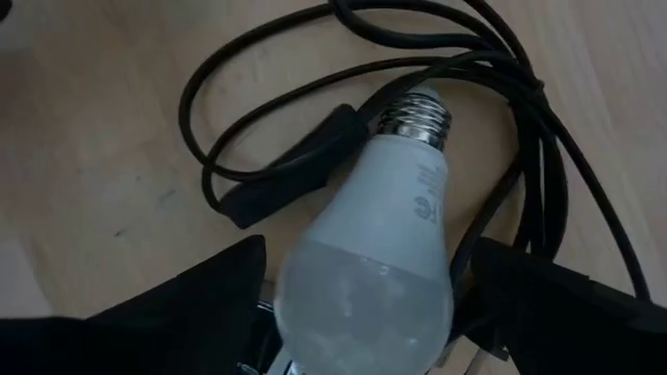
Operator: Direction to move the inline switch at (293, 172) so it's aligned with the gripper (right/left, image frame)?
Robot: right
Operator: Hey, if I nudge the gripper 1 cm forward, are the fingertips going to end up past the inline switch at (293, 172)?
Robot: no
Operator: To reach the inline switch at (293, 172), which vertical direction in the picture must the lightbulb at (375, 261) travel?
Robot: up
